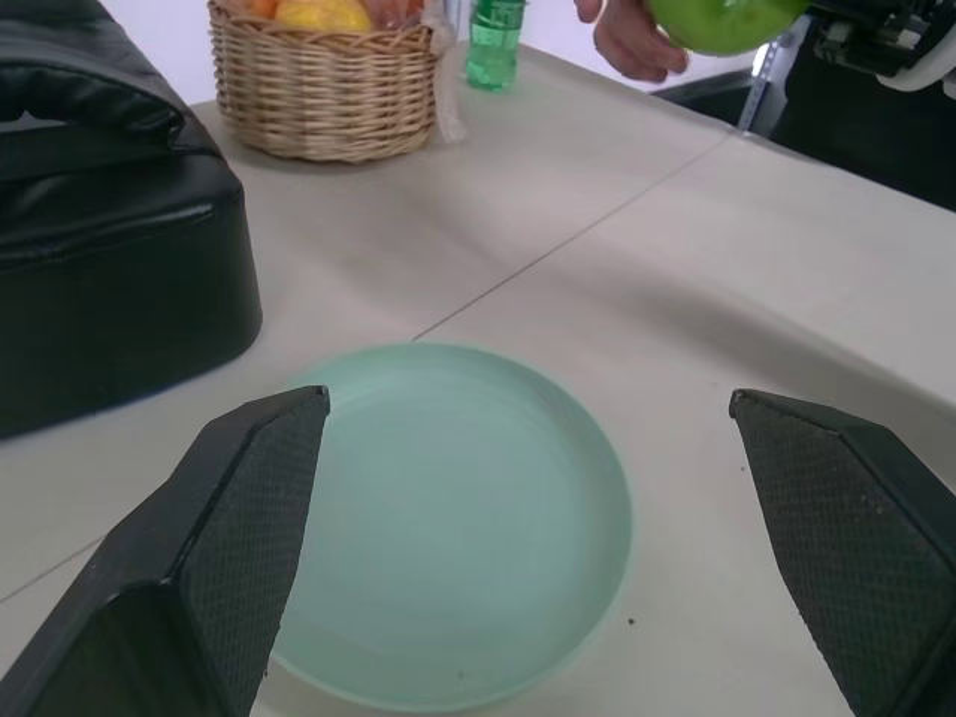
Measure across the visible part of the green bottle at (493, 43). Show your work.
True size ≈ 5.5 cm
Edges: (469, 40), (517, 47)
Apparent size = √((517 − 469)² + (47 − 40)²) = 49 px
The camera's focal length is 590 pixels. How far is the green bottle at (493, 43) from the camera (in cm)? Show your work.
Depth = focal length × true size ÷ apparent size = 590 × 5.5 ÷ 49 = 66.2 cm
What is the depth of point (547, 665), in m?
0.232
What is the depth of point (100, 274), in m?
0.276
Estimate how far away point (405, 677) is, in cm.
22.3
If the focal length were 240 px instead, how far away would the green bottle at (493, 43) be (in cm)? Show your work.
Depth = focal length × true size ÷ apparent size = 240 × 5.5 ÷ 49 = 26.9 cm
